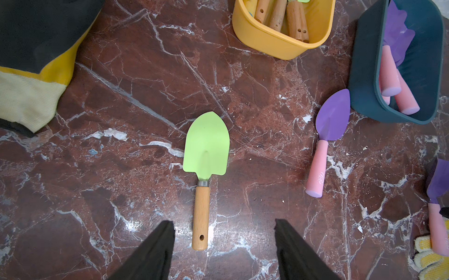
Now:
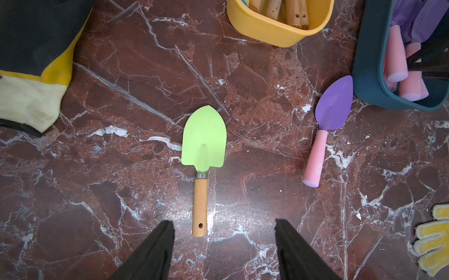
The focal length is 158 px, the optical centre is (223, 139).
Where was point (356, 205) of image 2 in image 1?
[357, 217]
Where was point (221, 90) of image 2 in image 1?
[225, 97]
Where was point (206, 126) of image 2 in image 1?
[209, 132]
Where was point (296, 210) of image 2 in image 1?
[298, 222]
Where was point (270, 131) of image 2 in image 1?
[272, 139]
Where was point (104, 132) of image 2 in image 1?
[102, 135]
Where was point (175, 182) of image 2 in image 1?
[175, 190]
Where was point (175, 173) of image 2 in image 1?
[176, 181]
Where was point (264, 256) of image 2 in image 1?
[266, 273]
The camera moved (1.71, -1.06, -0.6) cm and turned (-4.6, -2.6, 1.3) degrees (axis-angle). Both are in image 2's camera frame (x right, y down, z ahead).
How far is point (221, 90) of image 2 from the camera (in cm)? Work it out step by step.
In image 1: (225, 97)
Lens distortion: small
Corrected for the turn = (225, 97) rotated by (4.6, 2.6, -1.3) degrees = (231, 83)
Shift in x = 231 − 221 = 10 px
Pixels from centre = 231 − 223 = 8 px
Depth = (focal length × move right − pixels from centre × move ahead) / shift = (158 × 1.71 − 8 × (-0.6)) / 10 = (270.18 − (-4.8)) / 10 = 274.98 / 10 = 27.5 cm
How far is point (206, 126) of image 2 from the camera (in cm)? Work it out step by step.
In image 1: (209, 132)
Lens distortion: small
Corrected for the turn = (209, 132) rotated by (4.6, 2.6, -1.3) degrees = (216, 119)
Shift in x = 216 − 206 = 10 px
Pixels from centre = 216 − 223 = -7 px
Depth = (focal length × move right − pixels from centre × move ahead) / shift = (158 × 1.71 − (-7) × (-0.6)) / 10 = (270.18 − 4.2) / 10 = 265.98 / 10 = 26.6 cm
